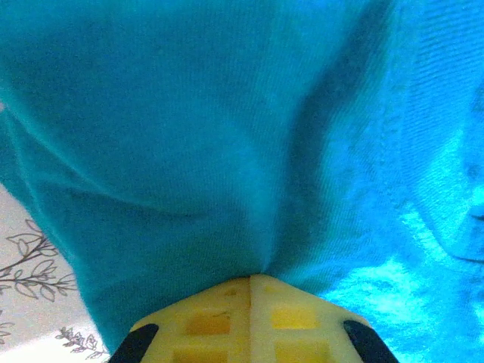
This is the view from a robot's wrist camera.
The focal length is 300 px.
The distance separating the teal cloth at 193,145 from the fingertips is 2.1 in.
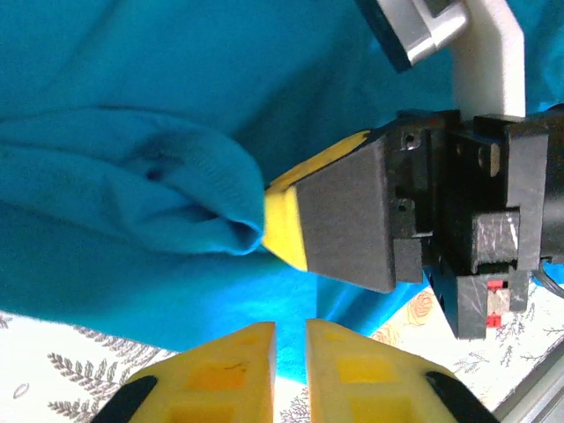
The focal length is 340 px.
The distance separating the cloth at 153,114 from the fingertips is 4.5 in.
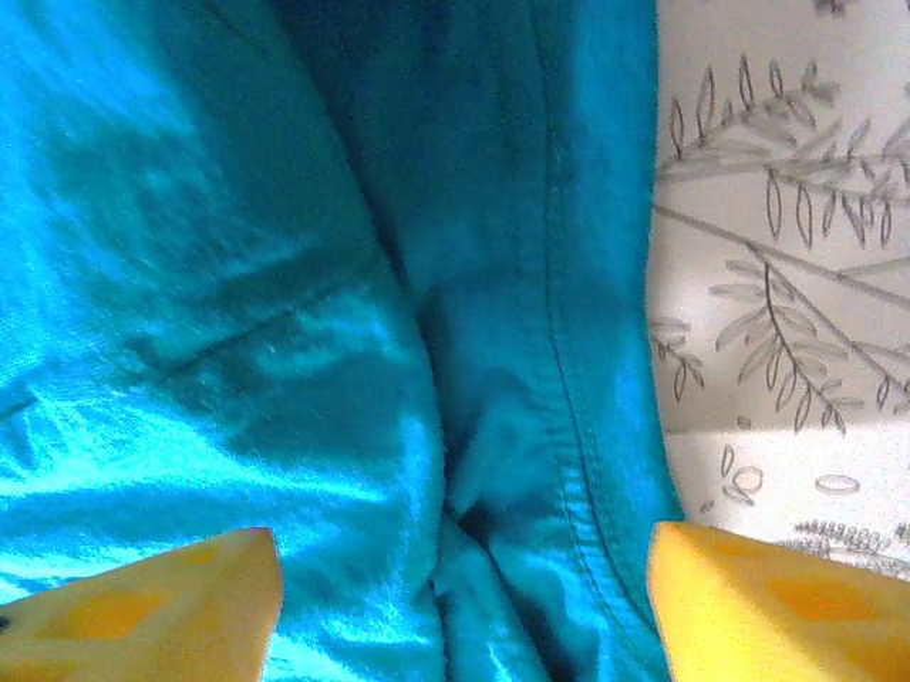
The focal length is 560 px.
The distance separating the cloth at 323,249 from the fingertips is 2.2 in.
